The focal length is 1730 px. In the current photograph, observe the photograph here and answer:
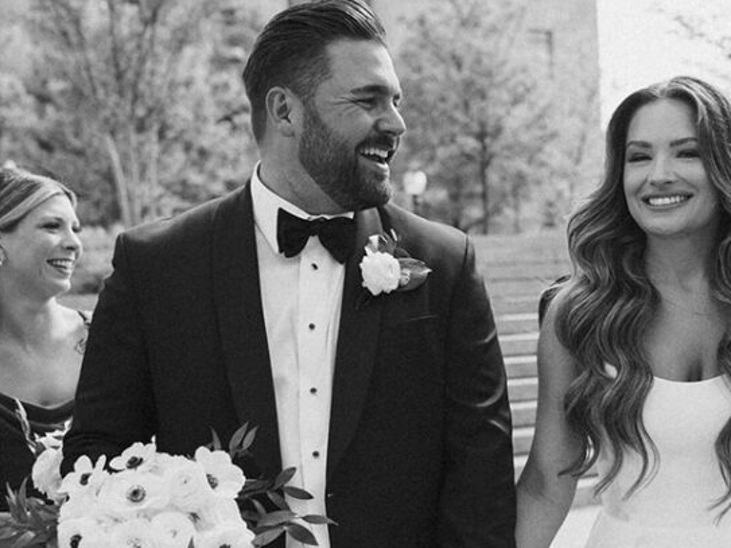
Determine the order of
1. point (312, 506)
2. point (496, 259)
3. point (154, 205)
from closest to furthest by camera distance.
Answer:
point (312, 506), point (496, 259), point (154, 205)

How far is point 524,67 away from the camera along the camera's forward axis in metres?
46.3

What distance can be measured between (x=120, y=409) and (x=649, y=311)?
4.36 feet

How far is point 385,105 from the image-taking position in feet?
12.4

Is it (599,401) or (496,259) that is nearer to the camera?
(599,401)

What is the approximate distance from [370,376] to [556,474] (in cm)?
67

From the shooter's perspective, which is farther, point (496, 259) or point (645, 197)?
point (496, 259)

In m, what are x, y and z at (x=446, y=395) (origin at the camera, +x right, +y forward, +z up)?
(0.18, 3.88, -0.27)

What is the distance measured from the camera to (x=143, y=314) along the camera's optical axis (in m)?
3.83

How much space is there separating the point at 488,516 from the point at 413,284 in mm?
538

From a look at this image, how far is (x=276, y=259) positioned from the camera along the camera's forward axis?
3.88m

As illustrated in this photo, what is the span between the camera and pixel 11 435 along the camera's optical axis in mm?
5008

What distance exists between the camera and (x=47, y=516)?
342 cm

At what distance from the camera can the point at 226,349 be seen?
12.4 feet

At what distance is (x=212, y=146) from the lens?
39.8m

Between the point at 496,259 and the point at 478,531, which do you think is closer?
the point at 478,531

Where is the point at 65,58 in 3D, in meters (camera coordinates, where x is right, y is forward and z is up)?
(-6.66, 39.20, 4.78)

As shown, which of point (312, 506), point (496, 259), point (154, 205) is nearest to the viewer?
point (312, 506)

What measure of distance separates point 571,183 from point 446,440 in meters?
44.4

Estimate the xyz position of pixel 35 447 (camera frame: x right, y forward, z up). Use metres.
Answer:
(-0.93, 4.94, -0.49)

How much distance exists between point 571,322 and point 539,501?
448mm

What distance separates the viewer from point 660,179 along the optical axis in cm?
418

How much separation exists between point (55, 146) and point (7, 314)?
36.7 metres
